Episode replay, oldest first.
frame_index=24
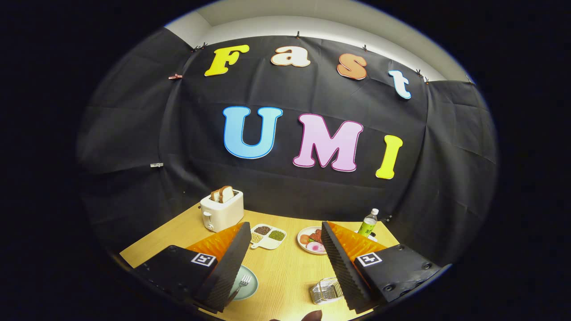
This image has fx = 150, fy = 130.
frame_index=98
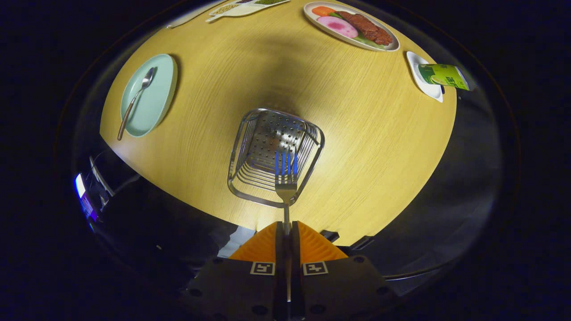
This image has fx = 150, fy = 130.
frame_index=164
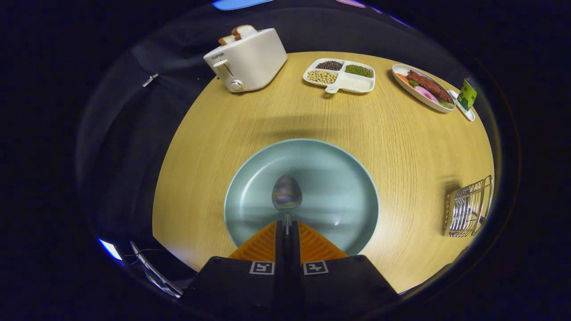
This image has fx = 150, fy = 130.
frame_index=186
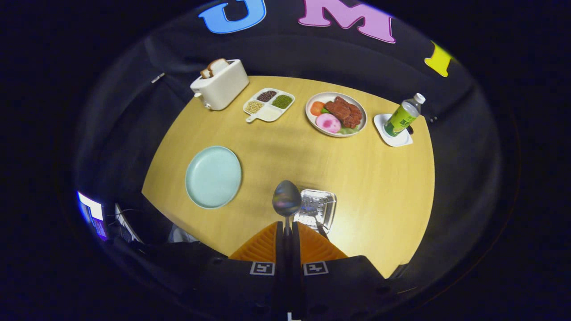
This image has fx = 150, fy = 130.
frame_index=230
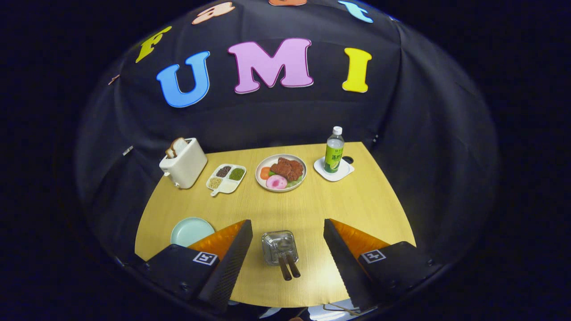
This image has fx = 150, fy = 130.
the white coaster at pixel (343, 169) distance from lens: 557 mm.
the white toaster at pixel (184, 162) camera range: 508 mm.
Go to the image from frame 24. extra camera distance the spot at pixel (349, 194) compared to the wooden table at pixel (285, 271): 433 mm.
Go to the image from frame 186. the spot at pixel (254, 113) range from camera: 460 mm.
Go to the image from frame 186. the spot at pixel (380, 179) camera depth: 353 mm.
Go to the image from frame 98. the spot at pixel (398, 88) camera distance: 174 mm.
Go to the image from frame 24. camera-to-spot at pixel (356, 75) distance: 640 mm.
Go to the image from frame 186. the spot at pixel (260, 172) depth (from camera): 396 mm.
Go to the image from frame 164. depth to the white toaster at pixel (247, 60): 211 mm.
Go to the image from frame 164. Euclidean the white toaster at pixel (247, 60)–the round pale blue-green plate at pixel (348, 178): 310 mm.
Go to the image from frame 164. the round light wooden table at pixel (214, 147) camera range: 279 mm.
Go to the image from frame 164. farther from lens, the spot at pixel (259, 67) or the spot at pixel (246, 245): The spot at pixel (259, 67).
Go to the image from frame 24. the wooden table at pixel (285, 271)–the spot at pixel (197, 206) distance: 670 mm.
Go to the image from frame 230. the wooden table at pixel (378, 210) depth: 402 mm.
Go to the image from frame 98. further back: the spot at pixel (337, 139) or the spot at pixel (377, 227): The spot at pixel (377, 227).
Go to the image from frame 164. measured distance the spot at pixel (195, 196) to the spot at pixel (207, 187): 43 mm.
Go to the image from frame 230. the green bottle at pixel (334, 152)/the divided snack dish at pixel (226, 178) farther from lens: The divided snack dish.
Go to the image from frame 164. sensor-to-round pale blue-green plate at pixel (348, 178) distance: 173 mm.
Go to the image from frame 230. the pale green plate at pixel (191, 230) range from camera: 373 mm.
